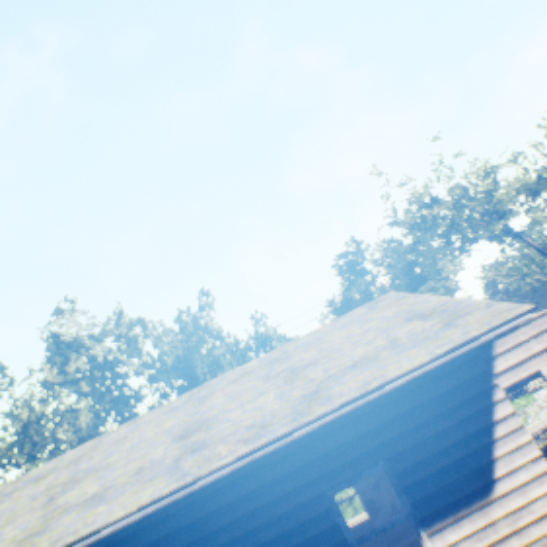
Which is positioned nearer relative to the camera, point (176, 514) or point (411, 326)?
point (176, 514)

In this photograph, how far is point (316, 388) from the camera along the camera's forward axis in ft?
32.4

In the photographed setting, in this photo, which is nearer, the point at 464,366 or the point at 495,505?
the point at 495,505

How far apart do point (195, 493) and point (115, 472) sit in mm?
1915

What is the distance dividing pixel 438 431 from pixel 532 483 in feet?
4.82

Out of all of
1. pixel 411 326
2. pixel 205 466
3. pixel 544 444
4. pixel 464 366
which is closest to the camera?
pixel 205 466

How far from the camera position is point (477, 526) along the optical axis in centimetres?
917

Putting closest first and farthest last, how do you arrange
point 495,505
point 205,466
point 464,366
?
point 205,466
point 495,505
point 464,366

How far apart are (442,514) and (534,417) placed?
3958 cm

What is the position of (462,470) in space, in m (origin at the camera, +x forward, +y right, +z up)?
(9.40, 2.77, -2.90)

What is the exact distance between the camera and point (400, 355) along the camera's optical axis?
947 centimetres

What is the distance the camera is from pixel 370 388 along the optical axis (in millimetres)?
8532

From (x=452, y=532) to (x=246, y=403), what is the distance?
12.7ft

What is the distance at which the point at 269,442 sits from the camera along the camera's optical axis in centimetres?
840

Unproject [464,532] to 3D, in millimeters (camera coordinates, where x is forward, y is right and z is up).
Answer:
(9152, 2718, -3708)

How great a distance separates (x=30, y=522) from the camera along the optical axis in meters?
10.0

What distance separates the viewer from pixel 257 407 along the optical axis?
10403mm

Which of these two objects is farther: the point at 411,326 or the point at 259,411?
the point at 411,326

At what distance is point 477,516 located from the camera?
9204mm

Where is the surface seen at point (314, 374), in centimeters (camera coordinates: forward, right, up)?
(1082, 69, -174)

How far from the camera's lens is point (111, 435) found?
14.3 m

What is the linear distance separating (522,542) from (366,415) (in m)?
2.73

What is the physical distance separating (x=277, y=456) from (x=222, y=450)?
3.46 feet
